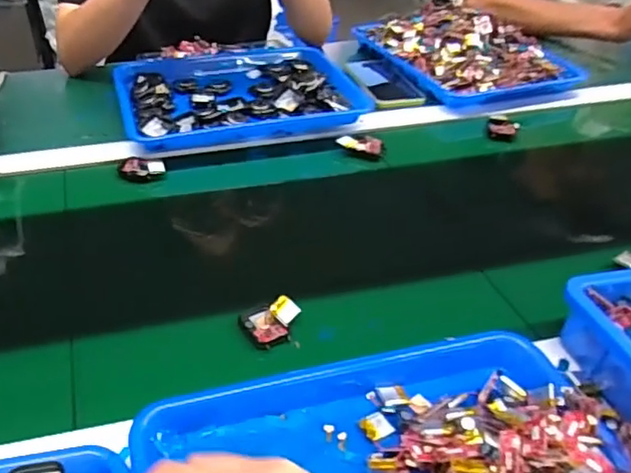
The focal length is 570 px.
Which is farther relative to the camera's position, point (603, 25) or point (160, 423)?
point (603, 25)

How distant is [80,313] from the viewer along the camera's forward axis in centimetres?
97.9

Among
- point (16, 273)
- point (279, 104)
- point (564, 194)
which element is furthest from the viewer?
point (564, 194)

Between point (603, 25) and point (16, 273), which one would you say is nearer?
point (16, 273)

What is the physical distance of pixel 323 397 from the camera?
1.502ft

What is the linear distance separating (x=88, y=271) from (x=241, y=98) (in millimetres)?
429

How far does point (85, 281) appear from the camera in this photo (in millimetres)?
976

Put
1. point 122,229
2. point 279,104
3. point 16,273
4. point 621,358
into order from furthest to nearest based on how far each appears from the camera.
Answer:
1. point 122,229
2. point 16,273
3. point 279,104
4. point 621,358

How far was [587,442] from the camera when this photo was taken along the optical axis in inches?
16.67

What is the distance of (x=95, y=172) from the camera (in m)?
0.684

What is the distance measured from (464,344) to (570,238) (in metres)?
0.952

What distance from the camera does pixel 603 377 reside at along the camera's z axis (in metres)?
0.500

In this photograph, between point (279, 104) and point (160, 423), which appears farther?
point (279, 104)

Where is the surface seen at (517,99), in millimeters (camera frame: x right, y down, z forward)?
(282, -195, 901)

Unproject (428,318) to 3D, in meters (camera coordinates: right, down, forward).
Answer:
(0.108, 0.082, 0.593)

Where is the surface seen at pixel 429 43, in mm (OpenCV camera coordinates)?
(172, -301, 968)

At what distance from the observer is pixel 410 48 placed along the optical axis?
96.4 centimetres

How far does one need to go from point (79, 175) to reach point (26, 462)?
41.5 centimetres

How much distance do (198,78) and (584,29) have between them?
66.4 centimetres

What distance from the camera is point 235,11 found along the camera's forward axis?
1045mm

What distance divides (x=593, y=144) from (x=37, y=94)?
1086 mm

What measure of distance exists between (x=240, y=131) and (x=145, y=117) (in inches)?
4.88

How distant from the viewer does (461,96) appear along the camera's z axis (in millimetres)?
879
